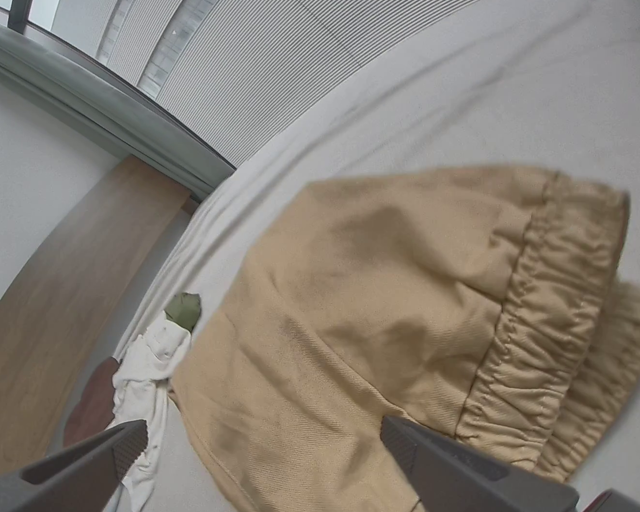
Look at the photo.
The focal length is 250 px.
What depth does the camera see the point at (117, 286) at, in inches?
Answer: 29.7 in.
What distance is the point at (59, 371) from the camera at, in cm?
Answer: 47.9 cm.
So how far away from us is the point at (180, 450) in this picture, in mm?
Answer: 174 mm.
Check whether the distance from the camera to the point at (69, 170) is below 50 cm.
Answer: No.
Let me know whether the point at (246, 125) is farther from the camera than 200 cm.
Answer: No.
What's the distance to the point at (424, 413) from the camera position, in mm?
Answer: 97 mm.
